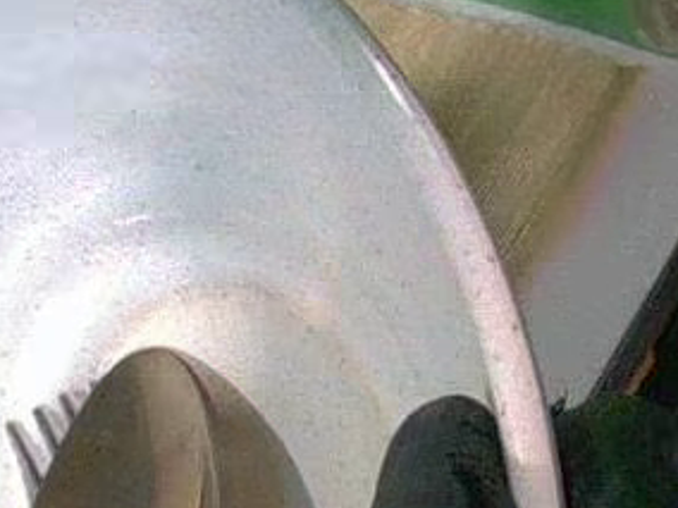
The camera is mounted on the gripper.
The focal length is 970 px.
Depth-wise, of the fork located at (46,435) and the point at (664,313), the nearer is the fork located at (46,435).
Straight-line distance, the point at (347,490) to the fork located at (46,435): 6 centimetres.
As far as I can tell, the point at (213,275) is 16 centimetres from the camera.
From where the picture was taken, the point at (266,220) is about 14 centimetres away.
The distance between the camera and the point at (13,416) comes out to 18 centimetres.
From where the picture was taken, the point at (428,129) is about 8 centimetres away.
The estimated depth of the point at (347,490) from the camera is 14 centimetres.
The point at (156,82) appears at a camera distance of 14 centimetres.
